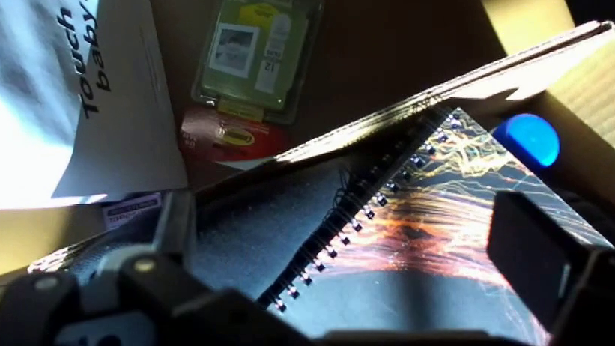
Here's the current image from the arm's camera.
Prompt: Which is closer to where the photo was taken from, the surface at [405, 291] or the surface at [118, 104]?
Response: surface at [405, 291]

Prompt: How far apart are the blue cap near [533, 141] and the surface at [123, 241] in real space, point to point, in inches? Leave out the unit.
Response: 8.5

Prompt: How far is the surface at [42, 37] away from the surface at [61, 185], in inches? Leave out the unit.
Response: 3.5

